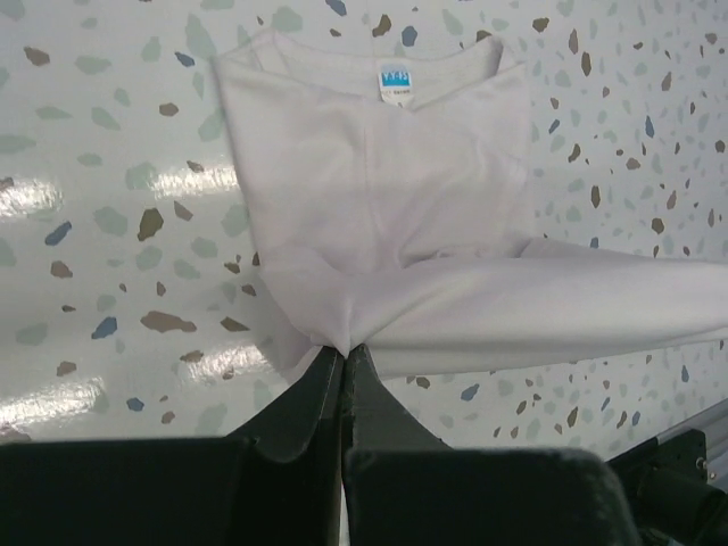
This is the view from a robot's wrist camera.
The actual distance between the surface at <432, 31> and the surface at <133, 68> is close to 0.21 m.
The actual distance between the surface at <245, 329> and the surface at <238, 408> is close to 0.05 m.
The actual distance between the surface at <267, 63> and the surface at <348, 398> is close to 0.25 m.
The surface at <432, 31> sits 0.33 m from the camera.
From the viewpoint of this photo, the surface at <363, 176> is 0.31 m away.
